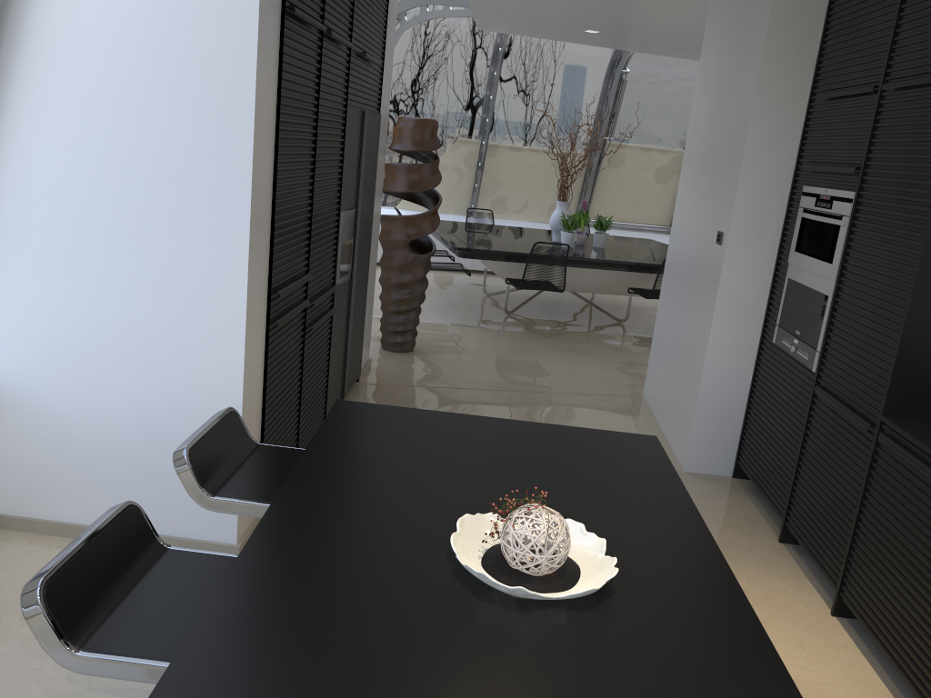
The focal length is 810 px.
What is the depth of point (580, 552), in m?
1.598
